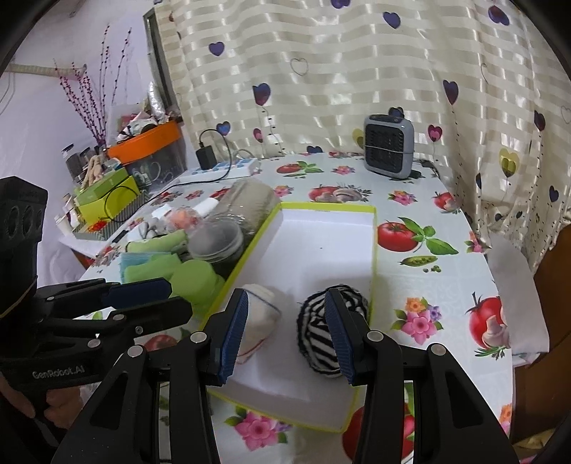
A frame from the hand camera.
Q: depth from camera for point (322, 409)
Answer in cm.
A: The camera is 14.1 cm from point (322, 409).
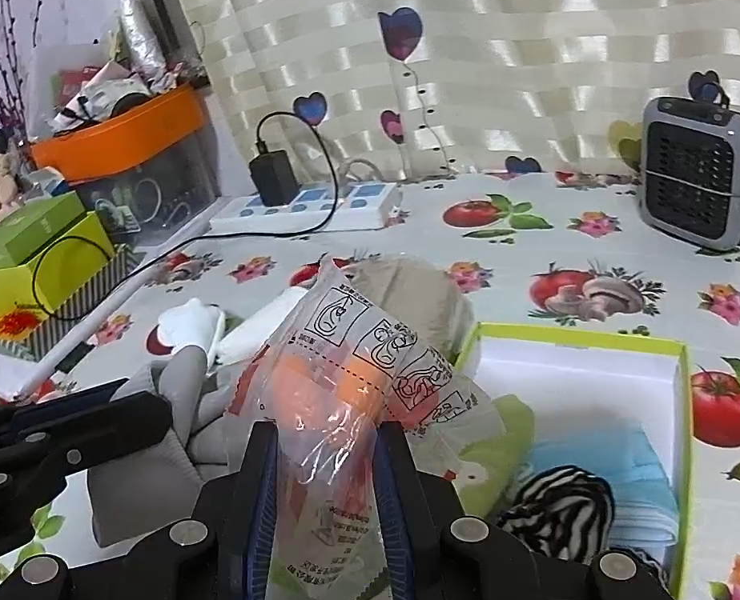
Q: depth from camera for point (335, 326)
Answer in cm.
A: The camera is 11.9 cm from point (335, 326).
